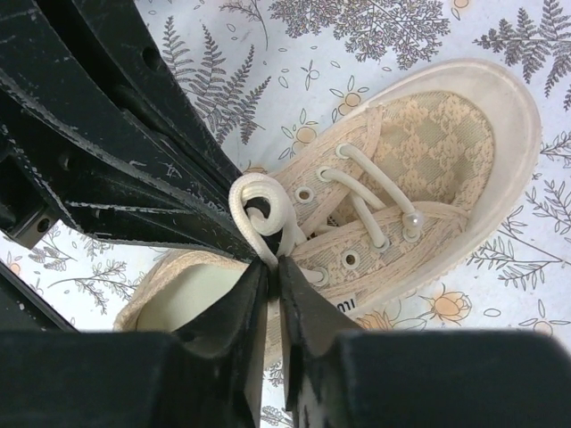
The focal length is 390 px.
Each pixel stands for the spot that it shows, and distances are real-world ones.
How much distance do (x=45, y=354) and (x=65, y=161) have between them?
0.396 ft

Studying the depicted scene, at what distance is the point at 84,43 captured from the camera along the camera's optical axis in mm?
109

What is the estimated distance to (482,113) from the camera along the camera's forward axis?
0.594 feet

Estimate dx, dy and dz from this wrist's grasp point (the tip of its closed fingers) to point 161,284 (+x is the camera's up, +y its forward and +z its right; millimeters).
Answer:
(-12, 23, -51)

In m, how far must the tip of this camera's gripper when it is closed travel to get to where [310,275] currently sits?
0.030

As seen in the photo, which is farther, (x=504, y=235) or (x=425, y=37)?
(x=425, y=37)

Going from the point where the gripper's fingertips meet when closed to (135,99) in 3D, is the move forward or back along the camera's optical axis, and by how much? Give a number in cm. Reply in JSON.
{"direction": "back", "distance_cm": 2.9}

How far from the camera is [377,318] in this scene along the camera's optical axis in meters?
0.225

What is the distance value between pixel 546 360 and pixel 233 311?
6.9 centimetres

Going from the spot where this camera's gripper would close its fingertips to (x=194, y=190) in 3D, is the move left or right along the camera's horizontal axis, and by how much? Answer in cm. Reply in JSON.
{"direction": "left", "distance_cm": 2.5}

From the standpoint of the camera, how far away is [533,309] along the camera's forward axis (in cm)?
21.0

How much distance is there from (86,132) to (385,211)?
12.7 cm

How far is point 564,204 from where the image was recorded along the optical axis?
0.215 metres

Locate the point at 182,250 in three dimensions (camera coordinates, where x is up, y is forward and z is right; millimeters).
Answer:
(-17, 181, -49)

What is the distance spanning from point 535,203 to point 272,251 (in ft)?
0.537

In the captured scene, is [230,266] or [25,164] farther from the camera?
[230,266]

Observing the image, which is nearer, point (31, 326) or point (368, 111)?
point (368, 111)

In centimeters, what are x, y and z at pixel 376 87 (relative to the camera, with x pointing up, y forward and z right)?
(8.0, 24.6, 5.7)

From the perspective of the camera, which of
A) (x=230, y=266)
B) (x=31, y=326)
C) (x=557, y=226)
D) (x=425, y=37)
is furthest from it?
(x=31, y=326)

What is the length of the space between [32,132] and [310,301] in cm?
10.0

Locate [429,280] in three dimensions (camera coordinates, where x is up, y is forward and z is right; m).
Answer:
(-0.033, 0.195, 0.072)

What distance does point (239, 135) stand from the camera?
0.854ft

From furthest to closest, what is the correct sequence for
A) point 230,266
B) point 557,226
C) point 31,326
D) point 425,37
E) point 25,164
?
point 31,326 → point 425,37 → point 557,226 → point 230,266 → point 25,164

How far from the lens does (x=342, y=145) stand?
191 mm

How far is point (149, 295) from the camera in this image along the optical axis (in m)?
0.170

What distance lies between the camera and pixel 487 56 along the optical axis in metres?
0.236
